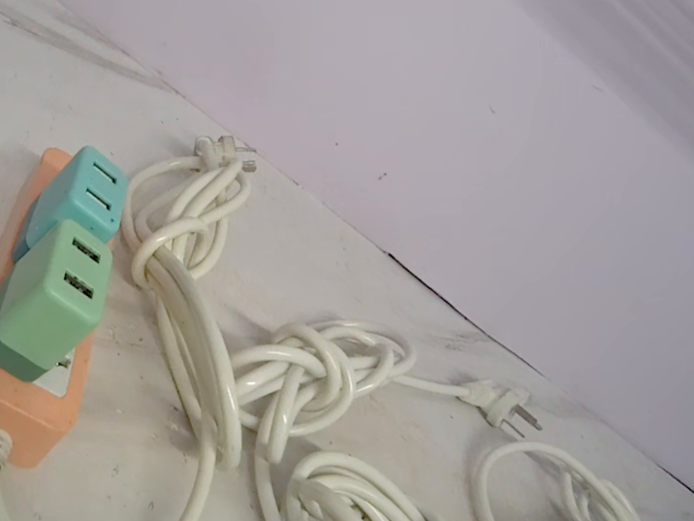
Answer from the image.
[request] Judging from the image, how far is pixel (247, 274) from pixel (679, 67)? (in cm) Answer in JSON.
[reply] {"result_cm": 33.6}
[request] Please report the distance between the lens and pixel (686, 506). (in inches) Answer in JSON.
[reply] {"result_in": 31.8}
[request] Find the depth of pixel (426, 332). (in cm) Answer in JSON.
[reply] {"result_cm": 60.8}
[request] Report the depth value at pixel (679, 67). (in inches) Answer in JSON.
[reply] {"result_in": 22.7}
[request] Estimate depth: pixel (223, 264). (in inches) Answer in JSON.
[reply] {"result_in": 17.2}
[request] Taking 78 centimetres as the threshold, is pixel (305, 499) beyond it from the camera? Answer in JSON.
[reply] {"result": false}
